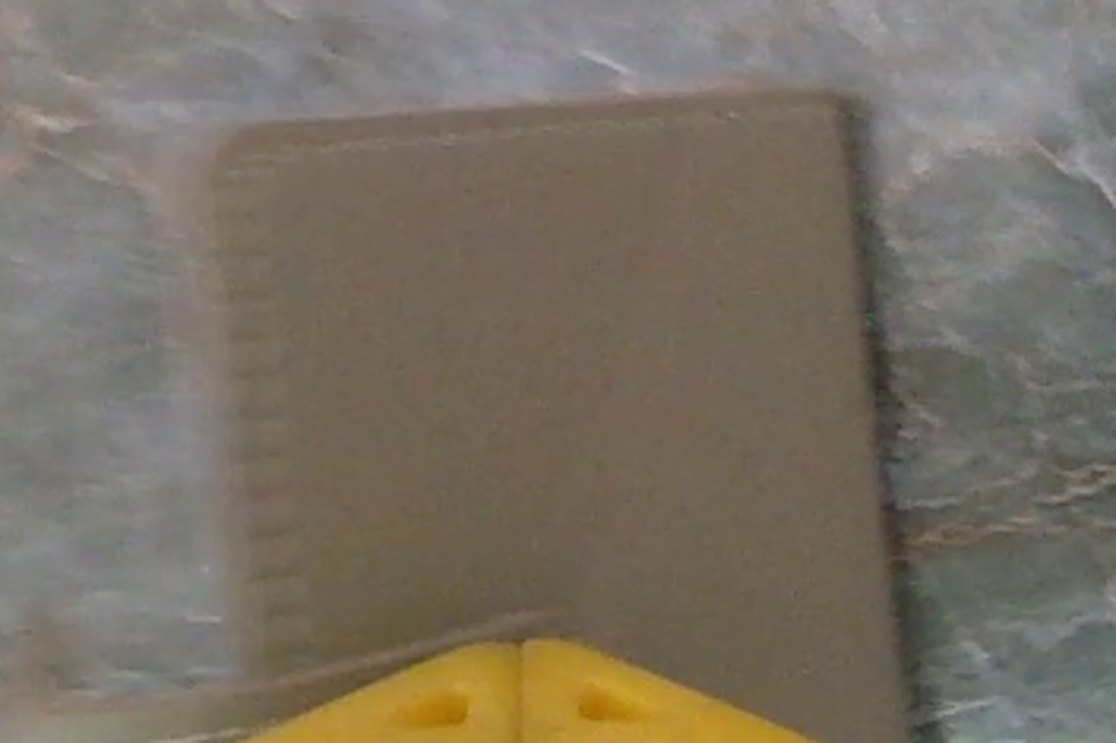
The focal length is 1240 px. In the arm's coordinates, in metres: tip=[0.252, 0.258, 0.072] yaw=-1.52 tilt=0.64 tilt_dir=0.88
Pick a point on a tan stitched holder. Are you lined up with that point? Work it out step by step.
Tan stitched holder: pixel (551, 365)
Spot straight below the gripper: (647, 611)
Gap right in the picture ≈ -0.007 m
Gap up in the picture ≈ 0.022 m
Picture right, in the arm's axes = (cos(yaw), sin(yaw)) = (cos(-1.52), sin(-1.52)) = (0.051, -0.999)
Picture up, in the arm's axes = (-sin(yaw), cos(yaw)) = (0.999, 0.051)
Move = gap right × picture right + gap up × picture up = -0.007 × (0.051, -0.999) + 0.022 × (0.999, 0.051) = (0.022, 0.008) m
Goal = tip + move = (0.252, 0.258) + (0.022, 0.008) = (0.274, 0.266) m
Distance to move = √(0.022² + 0.008²) = 0.023 m
Lined up (within 0.02 m)? 0.023 ≥ 0.02, so no
